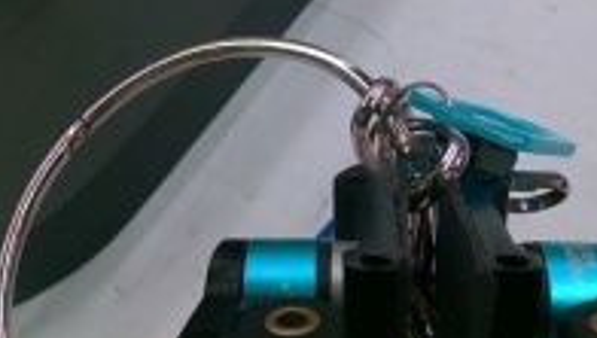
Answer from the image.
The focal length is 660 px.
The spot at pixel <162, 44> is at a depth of 0.251 m.
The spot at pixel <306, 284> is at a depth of 0.082 m.
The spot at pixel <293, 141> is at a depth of 0.225 m.
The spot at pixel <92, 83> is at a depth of 0.244 m.
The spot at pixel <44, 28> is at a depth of 0.260 m.
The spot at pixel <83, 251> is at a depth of 0.206 m.
